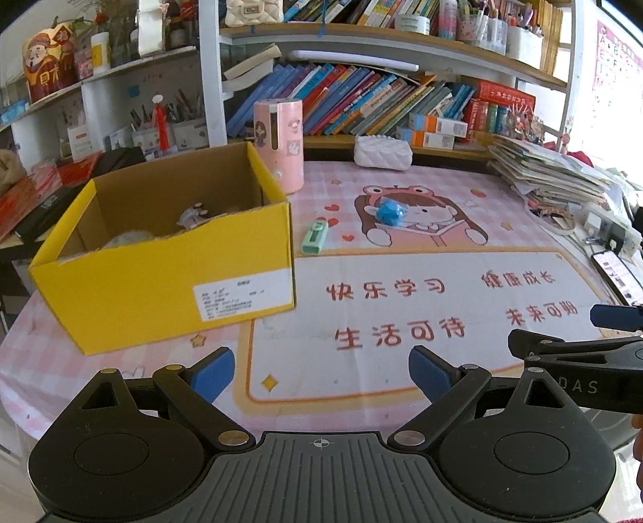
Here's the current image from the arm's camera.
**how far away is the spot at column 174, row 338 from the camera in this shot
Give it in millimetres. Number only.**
260

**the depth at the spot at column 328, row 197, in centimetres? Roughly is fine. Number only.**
49

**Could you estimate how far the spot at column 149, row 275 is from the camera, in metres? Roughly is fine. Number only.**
0.21

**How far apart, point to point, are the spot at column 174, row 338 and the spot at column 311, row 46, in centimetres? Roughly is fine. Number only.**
72

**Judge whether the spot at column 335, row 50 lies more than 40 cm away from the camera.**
Yes

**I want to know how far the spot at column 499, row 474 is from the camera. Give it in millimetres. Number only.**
42

